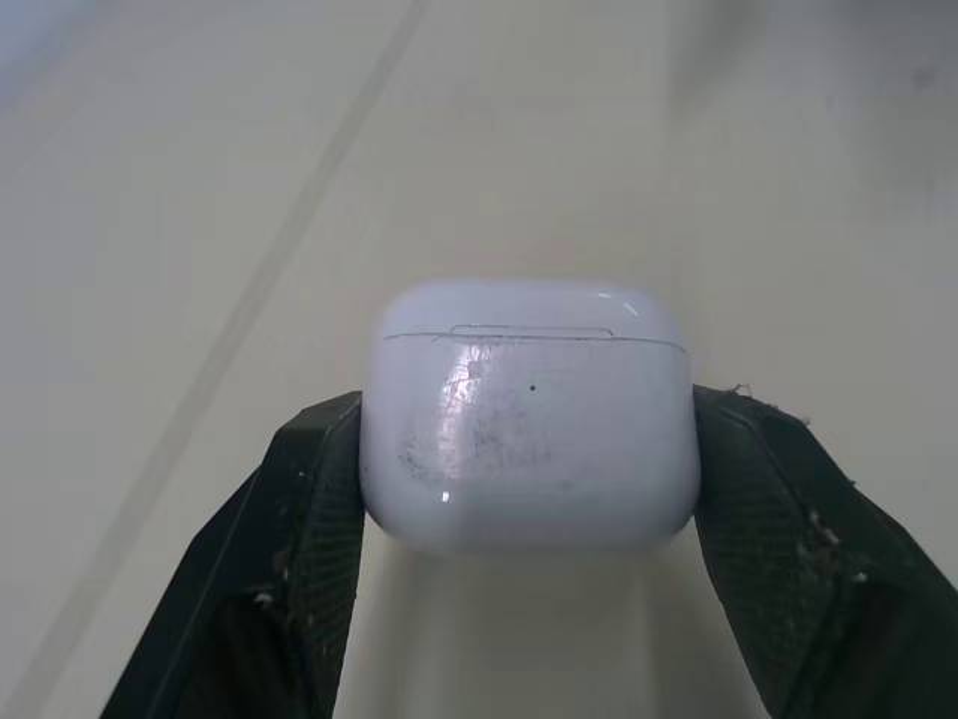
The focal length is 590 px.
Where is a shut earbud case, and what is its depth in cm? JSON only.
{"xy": [532, 427], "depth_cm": 7.7}
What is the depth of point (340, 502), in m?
0.077
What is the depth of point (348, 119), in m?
0.274
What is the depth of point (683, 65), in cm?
22.3
